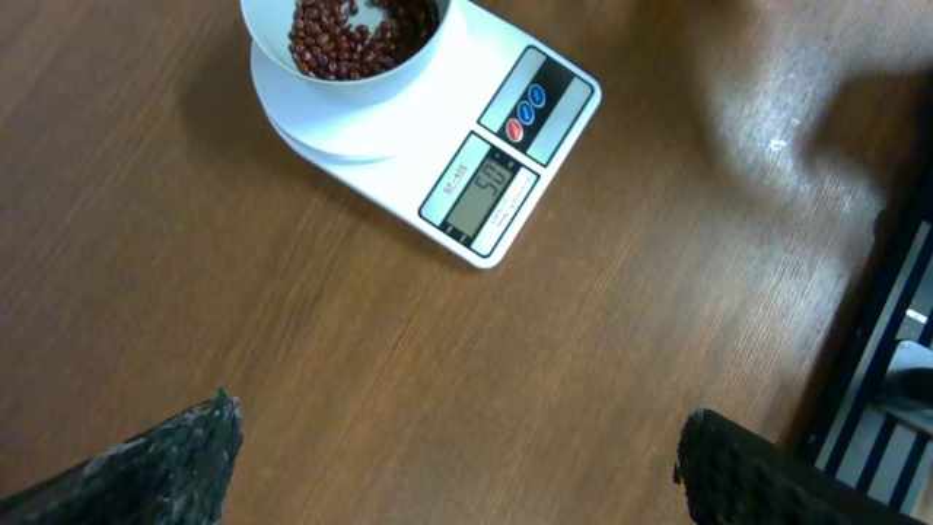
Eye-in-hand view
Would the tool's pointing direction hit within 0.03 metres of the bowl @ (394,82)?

no

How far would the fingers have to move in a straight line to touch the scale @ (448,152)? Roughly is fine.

~0.24 metres

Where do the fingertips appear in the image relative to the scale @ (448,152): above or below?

below

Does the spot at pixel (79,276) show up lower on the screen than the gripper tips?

no

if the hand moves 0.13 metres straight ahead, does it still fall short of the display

yes

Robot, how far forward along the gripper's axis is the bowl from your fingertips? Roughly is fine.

~0.22 metres

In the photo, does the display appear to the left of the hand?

no

